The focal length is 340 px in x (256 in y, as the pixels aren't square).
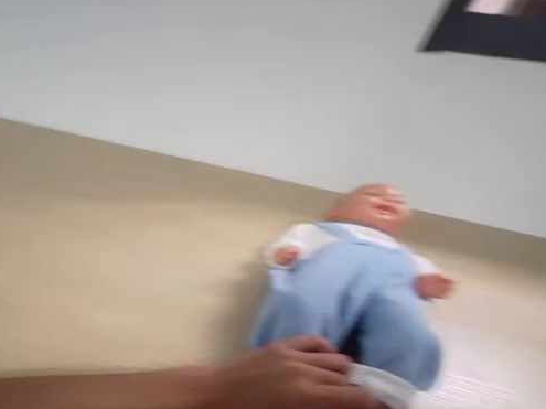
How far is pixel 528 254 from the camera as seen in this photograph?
0.674 metres

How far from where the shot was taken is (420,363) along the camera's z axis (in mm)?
271

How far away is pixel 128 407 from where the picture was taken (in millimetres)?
193

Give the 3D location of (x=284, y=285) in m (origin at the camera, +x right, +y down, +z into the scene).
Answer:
(0.012, 0.104, 0.324)

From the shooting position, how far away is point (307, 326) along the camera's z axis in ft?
0.942

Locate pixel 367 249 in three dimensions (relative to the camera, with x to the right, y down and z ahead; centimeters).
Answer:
(10.6, 6.9, 40.7)

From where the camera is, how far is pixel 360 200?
518mm

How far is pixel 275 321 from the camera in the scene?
293mm

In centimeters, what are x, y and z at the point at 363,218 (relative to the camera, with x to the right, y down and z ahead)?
(12.0, 2.9, 50.0)

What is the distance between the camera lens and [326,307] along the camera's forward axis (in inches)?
11.90

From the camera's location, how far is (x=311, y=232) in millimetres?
464

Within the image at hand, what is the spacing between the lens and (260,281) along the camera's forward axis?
1.336 feet
